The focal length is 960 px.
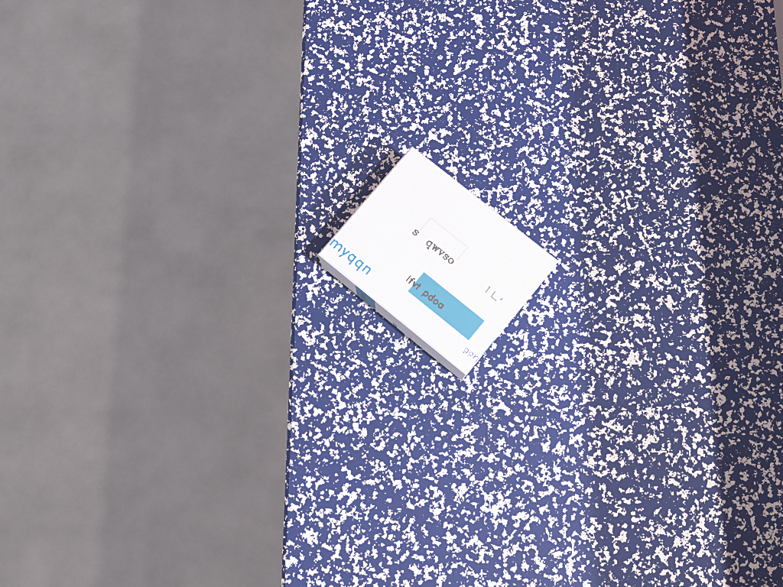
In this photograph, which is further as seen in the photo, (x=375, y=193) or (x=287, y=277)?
(x=287, y=277)

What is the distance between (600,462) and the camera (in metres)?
0.452

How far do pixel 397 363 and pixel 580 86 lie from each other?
0.170m

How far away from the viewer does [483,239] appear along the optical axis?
1.468 ft

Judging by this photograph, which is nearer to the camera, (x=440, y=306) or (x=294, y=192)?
(x=440, y=306)

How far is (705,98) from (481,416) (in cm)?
19.9

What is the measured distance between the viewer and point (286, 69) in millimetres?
1219

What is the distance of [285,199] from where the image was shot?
118.4 centimetres

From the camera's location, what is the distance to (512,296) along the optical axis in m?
0.442

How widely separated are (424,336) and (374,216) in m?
0.061

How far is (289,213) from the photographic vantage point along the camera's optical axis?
1.181m

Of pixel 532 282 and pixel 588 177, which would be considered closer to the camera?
pixel 532 282

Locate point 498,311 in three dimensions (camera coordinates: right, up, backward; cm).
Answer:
(4.9, -0.8, -44.1)

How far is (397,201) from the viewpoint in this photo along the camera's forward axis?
45.1 centimetres

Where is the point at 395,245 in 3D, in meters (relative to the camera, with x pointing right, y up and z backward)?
(0.002, 0.022, -0.447)

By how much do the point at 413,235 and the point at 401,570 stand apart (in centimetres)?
15.5

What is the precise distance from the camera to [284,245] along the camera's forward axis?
1.172 metres
